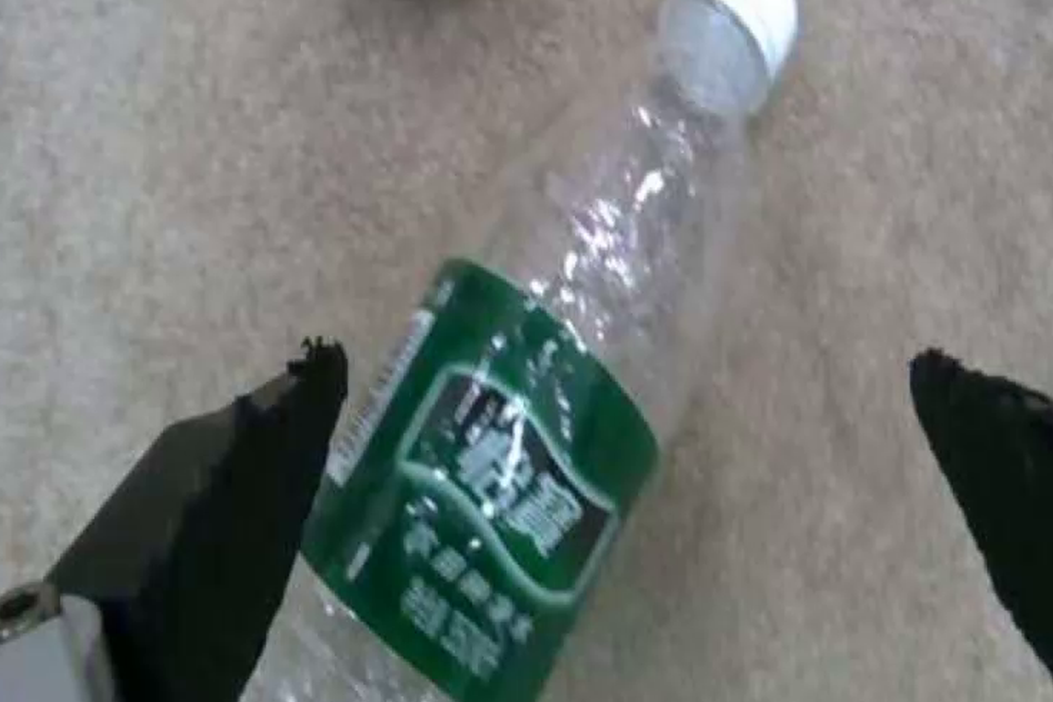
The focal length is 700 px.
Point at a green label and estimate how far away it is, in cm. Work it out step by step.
Location: (491, 472)
Edge pixels: (360, 421), (599, 561)
Apparent span = sqrt((599 - 360)**2 + (561 - 421)**2) = 277 px
Real span ~ 5.2 cm
Depth = focal length * real span / apparent span = 700 * 5.2 / 277 = 13.1 cm
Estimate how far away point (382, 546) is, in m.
0.13
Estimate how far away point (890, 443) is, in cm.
19.0
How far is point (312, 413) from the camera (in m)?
0.11
